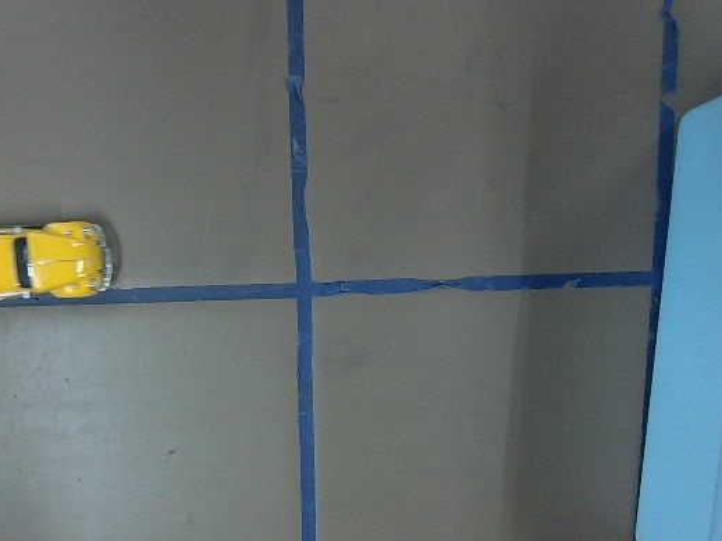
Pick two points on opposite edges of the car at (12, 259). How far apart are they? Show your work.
True size ~ 4.6 cm
Edge pixels: (11, 226), (15, 298)
Size in the image = sqrt((15 - 11)**2 + (298 - 226)**2) = 72 px
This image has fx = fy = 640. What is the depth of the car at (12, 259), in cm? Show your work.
Distance = focal length * true size / size in the image = 640 * 4.6 / 72 = 40.9 cm
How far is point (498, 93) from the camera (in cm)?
40.9
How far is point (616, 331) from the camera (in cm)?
43.6
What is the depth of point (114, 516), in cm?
45.5
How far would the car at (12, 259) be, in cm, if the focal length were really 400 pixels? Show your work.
Distance = focal length * true size / size in the image = 400 * 4.6 / 72 = 25.6 cm
